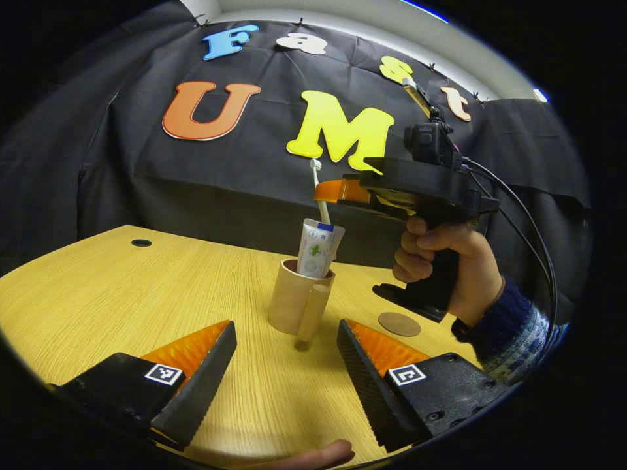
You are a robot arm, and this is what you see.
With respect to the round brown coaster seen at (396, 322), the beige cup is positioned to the left in the frame.
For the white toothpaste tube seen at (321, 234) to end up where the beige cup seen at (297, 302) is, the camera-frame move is 1 inch to the left, 4 inches down and 1 inch forward.
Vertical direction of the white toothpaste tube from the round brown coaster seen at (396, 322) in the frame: up
